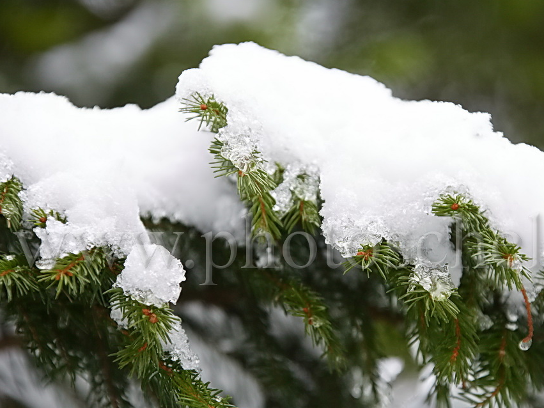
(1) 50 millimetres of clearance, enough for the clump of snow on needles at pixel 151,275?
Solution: yes
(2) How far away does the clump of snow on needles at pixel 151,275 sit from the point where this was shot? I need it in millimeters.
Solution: 301 millimetres
